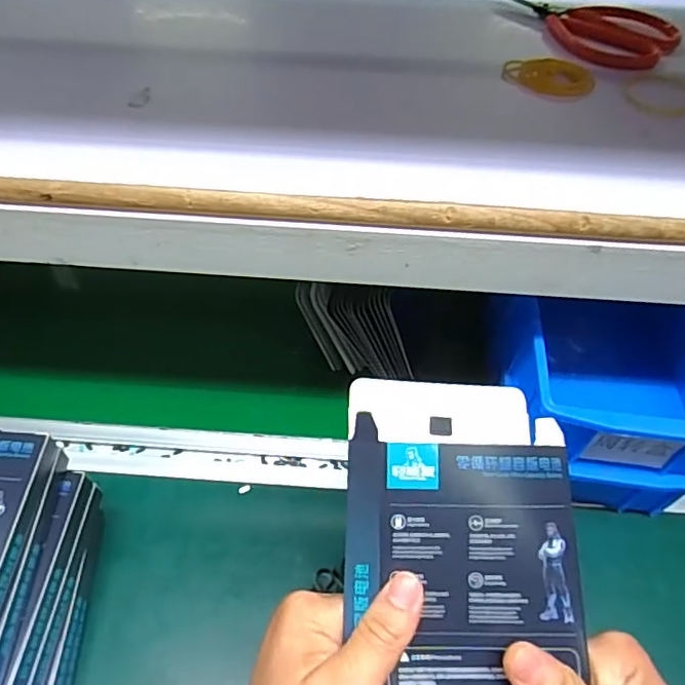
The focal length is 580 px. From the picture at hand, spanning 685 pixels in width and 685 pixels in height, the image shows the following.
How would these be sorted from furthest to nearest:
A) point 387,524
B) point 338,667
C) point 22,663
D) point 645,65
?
1. point 645,65
2. point 22,663
3. point 387,524
4. point 338,667

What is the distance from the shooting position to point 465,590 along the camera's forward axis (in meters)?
0.267

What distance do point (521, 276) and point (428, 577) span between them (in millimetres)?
164

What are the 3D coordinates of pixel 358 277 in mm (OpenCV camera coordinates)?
(8, -36, 322)

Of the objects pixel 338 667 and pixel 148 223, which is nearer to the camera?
pixel 338 667

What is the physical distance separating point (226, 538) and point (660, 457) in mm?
293

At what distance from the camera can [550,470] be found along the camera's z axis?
0.933ft

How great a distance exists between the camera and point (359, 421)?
0.273 m

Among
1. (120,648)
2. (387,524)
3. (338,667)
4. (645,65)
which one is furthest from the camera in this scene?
(645,65)

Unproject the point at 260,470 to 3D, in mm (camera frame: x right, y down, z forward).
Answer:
(-64, 99, 444)

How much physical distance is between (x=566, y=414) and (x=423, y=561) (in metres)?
0.139

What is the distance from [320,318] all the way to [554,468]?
0.739 ft

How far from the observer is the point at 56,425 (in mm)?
438

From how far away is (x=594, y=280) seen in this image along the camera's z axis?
1.067 ft

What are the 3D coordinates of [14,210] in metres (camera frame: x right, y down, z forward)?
(-0.170, -0.069, 0.290)

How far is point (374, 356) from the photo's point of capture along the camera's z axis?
47.1cm

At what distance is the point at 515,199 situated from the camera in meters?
0.464

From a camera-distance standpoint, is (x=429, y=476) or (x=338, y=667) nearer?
(x=338, y=667)

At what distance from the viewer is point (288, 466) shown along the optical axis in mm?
449

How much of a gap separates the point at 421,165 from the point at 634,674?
1.351 ft

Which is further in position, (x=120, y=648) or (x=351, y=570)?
(x=120, y=648)

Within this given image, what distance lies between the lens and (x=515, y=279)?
0.325m

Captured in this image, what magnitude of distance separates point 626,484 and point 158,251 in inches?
13.19
